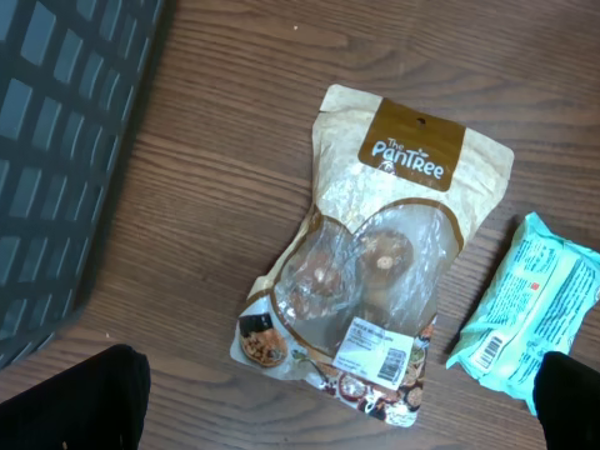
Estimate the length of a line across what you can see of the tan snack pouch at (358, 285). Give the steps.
Real span ≈ 21.7 cm
Edges: (318, 388), (426, 115)
Apparent span = √((426 - 318)² + (388 - 115)²) = 294 px
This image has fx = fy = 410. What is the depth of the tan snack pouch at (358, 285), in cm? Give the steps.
Distance from the camera = focal length × real span / apparent span = 410 × 21.7 / 294 = 30.3 cm
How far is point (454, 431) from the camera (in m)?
0.309
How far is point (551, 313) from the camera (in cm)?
28.4
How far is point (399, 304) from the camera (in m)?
0.281
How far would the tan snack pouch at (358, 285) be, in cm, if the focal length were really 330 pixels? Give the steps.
Distance from the camera = focal length × real span / apparent span = 330 × 21.7 / 294 = 24.4 cm
